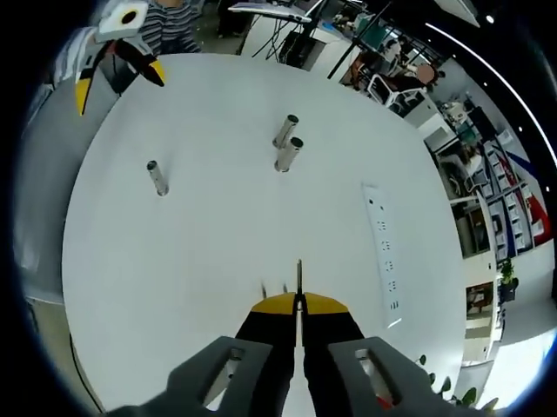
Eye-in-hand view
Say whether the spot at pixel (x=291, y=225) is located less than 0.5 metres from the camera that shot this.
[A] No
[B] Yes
B
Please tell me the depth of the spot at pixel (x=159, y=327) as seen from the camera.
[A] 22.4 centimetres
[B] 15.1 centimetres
B
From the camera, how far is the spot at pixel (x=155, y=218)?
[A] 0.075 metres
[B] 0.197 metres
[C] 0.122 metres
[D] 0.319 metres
B
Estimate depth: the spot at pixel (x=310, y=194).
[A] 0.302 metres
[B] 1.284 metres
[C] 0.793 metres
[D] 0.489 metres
A
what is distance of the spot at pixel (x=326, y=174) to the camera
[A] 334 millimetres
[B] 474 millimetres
A
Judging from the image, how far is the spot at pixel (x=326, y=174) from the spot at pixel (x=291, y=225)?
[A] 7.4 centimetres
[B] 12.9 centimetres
B
